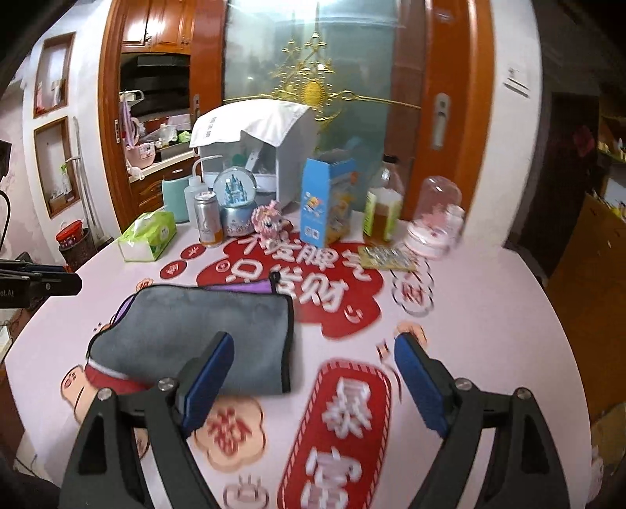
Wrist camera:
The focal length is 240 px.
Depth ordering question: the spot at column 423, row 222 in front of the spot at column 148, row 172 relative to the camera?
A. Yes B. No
A
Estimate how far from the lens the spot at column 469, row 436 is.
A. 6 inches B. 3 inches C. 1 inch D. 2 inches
D
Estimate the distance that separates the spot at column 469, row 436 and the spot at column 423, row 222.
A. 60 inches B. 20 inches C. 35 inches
B
